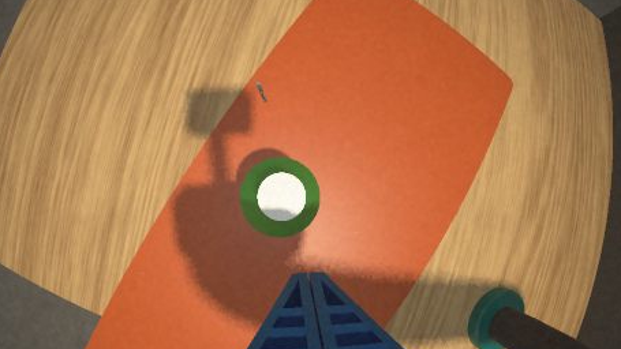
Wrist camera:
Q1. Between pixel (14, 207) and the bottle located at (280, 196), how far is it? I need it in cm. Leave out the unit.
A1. 38.9

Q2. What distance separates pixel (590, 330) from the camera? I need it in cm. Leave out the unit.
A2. 36.0

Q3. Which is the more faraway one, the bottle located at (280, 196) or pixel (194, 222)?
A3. pixel (194, 222)

